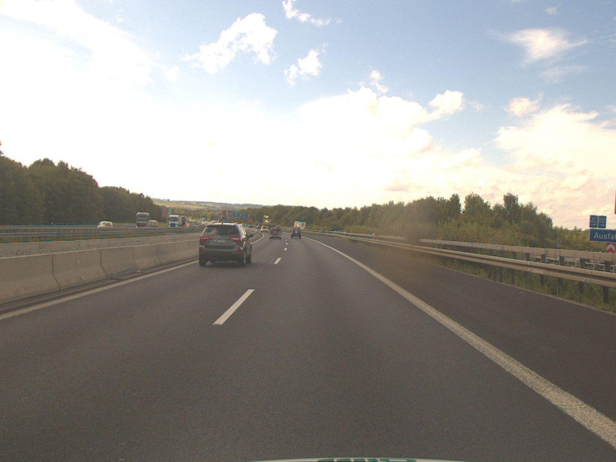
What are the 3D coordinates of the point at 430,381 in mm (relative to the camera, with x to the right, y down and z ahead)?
(1257, 1479, 6351)

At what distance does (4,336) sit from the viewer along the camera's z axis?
29.0ft

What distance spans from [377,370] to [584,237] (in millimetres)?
44413

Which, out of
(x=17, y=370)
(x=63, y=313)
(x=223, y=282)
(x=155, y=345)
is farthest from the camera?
(x=223, y=282)

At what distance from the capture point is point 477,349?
26.5ft

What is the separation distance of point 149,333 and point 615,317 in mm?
8304

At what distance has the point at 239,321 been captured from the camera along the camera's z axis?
1045cm

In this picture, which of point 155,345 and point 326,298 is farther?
point 326,298

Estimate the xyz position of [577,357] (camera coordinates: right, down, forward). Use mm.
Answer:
(3400, 1520, 7716)

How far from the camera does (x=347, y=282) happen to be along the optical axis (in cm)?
1860

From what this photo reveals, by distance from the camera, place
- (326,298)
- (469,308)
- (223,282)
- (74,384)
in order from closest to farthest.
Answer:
(74,384) → (469,308) → (326,298) → (223,282)

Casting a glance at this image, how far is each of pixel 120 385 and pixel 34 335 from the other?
3490 mm

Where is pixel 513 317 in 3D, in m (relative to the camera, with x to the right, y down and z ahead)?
(3.80, 1.52, 11.37)

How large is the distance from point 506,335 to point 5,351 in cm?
694

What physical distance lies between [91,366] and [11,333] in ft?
8.82

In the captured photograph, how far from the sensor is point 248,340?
8.71m

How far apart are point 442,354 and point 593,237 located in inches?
1705

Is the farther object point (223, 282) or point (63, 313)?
point (223, 282)

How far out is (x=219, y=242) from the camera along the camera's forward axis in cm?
2334

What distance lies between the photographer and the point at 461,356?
7.77 m

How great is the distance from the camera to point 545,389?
6095 mm

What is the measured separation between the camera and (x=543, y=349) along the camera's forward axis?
8.26 m

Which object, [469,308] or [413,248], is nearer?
[469,308]
